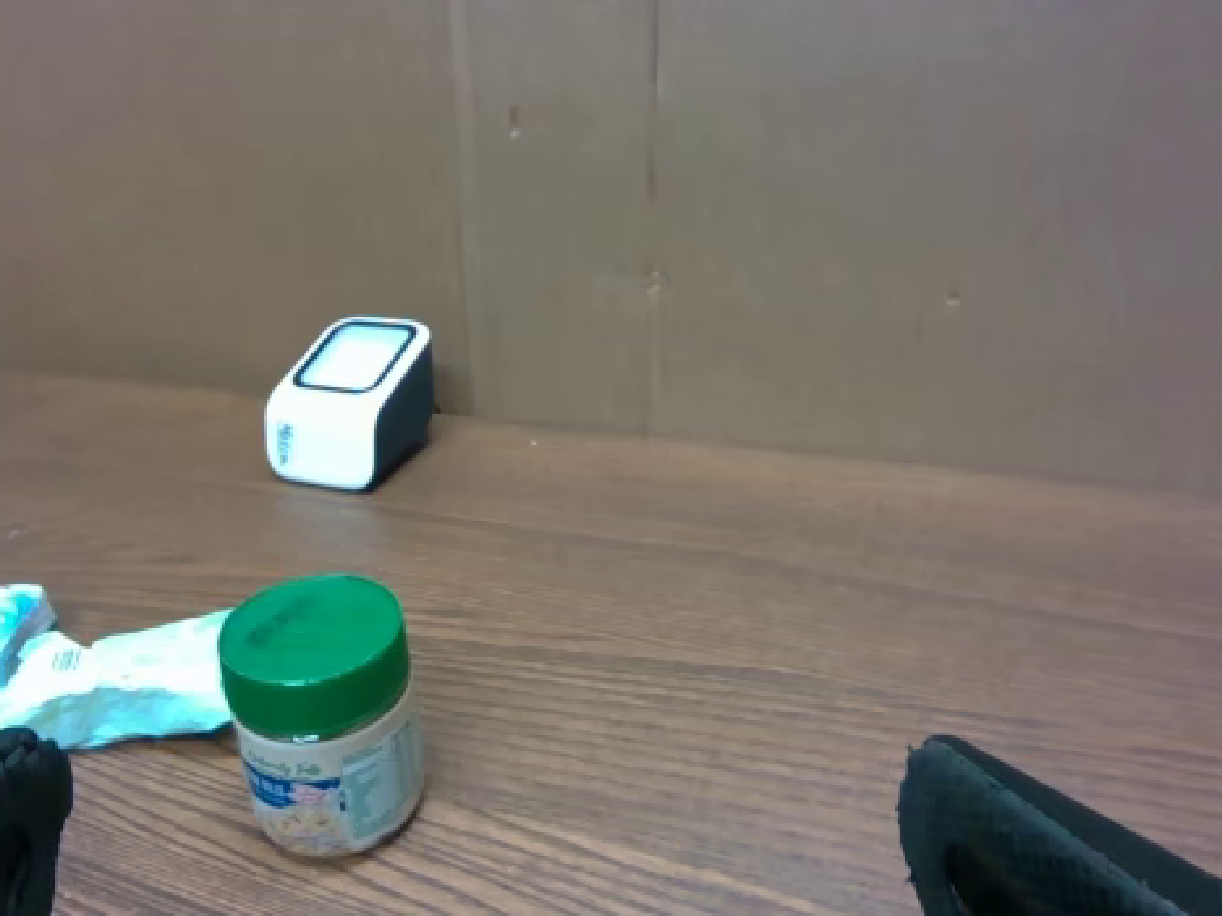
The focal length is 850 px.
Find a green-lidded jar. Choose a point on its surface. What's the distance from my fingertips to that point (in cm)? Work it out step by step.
Where the fingertips would meet: pixel (498, 779), depth ≈ 9.5 cm
Green-lidded jar: pixel (312, 642), depth ≈ 29.3 cm
Ahead = object depth - fingertip depth = 29.3 - 9.5 = 19.8 cm
Right of the fingertips ≈ -6.5 cm
Down from the fingertips ≈ 2.6 cm
Total distance = sqrt(ahead^2 + right^2 + down^2) = sqrt(19.8^2 + (-6.5)^2 + 2.6^2) = 21.0 cm
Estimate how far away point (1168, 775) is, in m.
0.33
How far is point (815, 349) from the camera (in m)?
0.58
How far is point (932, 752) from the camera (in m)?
0.09
